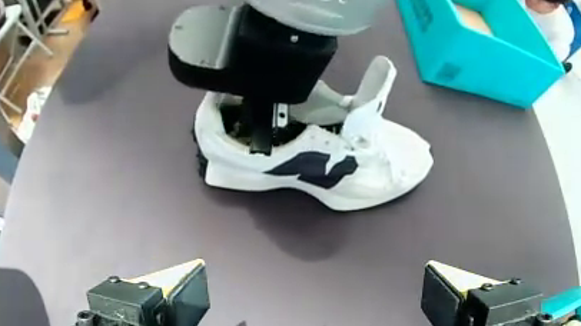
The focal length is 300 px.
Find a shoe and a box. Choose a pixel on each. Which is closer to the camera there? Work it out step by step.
Shoe: pixel (351, 159), depth ≈ 32.0 cm
Box: pixel (511, 66), depth ≈ 45.3 cm
Compare the depths: 32.0 < 45.3
Closer: shoe
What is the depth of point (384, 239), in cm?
36.0
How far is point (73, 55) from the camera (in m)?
0.39
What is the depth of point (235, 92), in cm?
21.3
